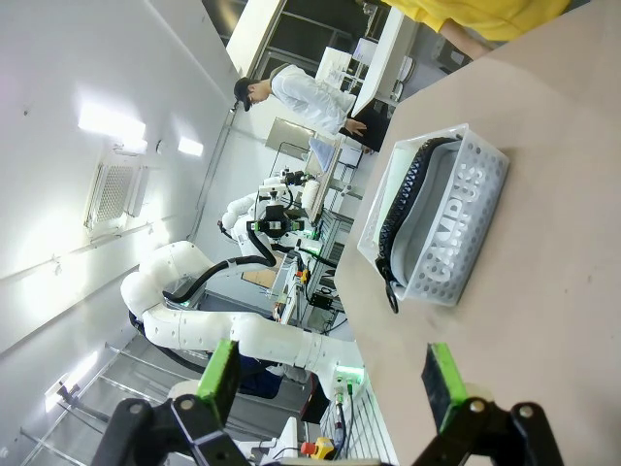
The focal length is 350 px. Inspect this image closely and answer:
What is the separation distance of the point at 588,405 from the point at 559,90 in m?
0.314

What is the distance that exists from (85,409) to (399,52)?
5.907 ft

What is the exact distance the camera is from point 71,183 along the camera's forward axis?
2016 mm

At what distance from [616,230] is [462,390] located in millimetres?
212

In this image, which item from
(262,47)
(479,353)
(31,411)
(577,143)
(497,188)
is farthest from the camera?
(262,47)

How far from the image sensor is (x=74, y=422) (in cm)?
237.5

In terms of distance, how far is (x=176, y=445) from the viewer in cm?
8.6

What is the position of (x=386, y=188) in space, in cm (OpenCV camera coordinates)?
(13.8, -9.3, 63.0)

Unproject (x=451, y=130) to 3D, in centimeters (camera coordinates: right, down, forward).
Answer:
(17.1, -13.3, 39.1)

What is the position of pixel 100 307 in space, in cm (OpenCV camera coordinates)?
(-206.4, 65.8, 297.4)

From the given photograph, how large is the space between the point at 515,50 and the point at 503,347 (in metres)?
0.409

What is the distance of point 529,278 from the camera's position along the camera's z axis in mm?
283

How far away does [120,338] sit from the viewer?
362.0 centimetres

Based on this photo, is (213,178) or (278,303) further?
(213,178)

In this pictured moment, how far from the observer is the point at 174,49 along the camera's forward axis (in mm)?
2682

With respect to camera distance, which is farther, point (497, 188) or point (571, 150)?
point (497, 188)

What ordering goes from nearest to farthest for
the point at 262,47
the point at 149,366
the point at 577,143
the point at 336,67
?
1. the point at 577,143
2. the point at 149,366
3. the point at 336,67
4. the point at 262,47

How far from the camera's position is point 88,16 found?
1.488 metres

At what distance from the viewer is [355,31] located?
4.700 metres

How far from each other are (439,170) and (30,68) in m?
2.000

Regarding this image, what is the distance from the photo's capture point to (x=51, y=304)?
2.120 metres

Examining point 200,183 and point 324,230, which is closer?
point 324,230

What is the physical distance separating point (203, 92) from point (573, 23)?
13.670ft
